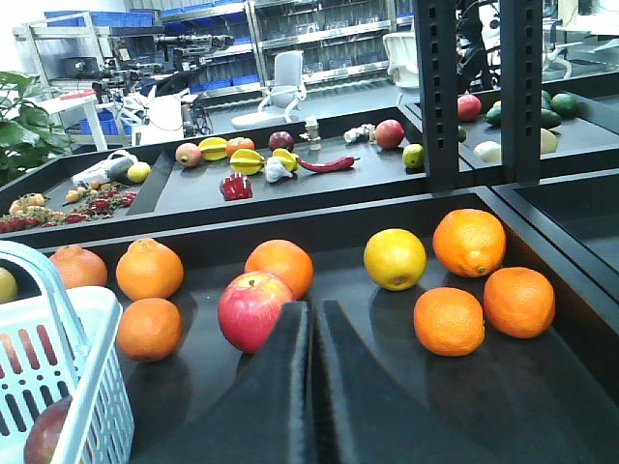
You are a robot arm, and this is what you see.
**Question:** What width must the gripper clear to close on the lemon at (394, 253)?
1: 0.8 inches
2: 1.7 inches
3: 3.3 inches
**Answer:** 3

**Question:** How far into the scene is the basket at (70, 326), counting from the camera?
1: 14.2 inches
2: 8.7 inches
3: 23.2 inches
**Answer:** 1

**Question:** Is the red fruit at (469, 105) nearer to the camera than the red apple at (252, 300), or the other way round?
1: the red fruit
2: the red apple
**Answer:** 2

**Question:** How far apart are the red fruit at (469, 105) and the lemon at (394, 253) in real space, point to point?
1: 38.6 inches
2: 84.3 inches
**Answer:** 1

